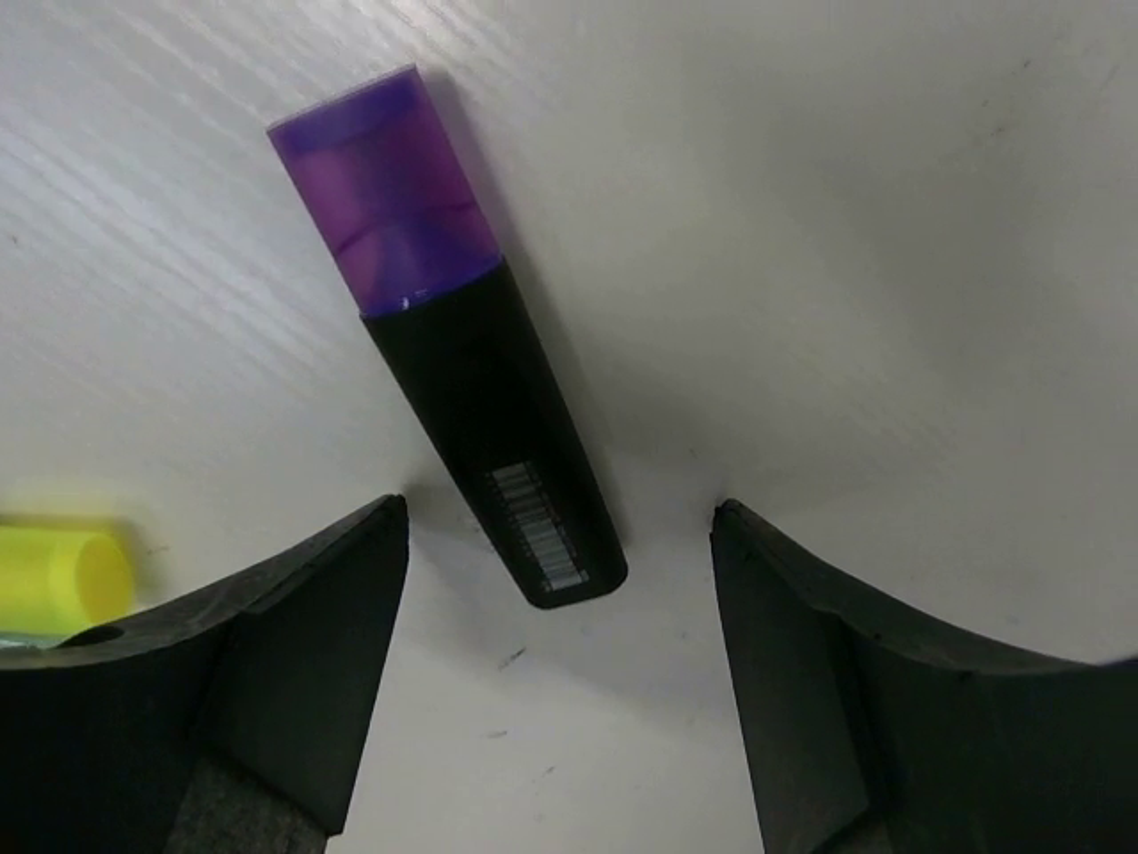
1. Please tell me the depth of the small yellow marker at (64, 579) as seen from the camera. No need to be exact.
Estimated at 15 cm.
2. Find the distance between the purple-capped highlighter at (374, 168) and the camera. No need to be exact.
Somewhere near 10 cm.
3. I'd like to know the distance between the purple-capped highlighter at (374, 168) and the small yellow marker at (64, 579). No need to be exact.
About 11 cm.
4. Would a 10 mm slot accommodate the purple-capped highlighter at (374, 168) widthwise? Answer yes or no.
no
